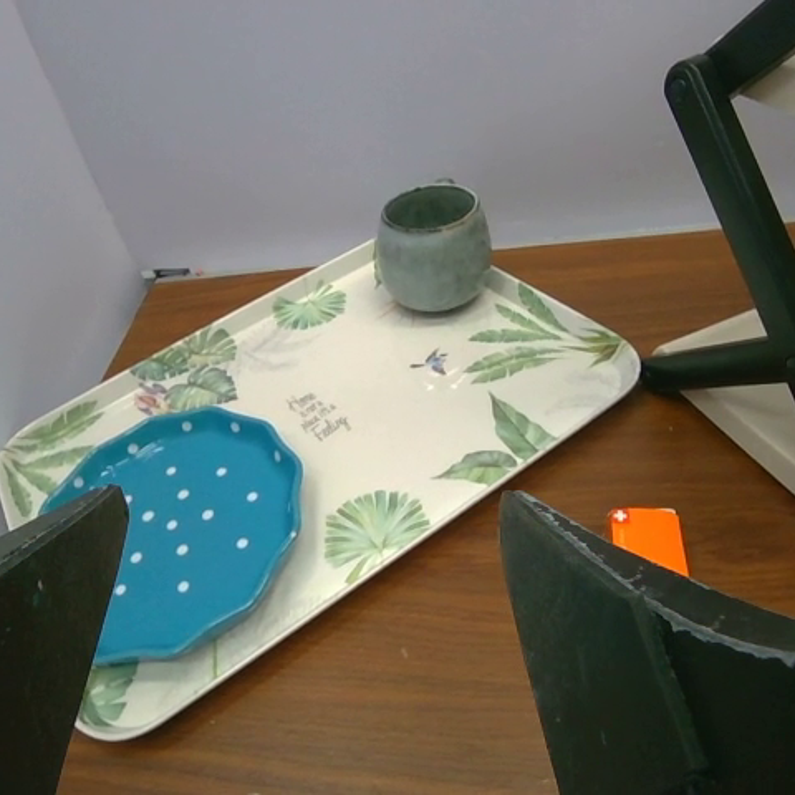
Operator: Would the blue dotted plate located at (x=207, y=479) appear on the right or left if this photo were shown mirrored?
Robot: right
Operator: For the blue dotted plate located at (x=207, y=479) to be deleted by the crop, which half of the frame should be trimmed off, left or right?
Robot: left
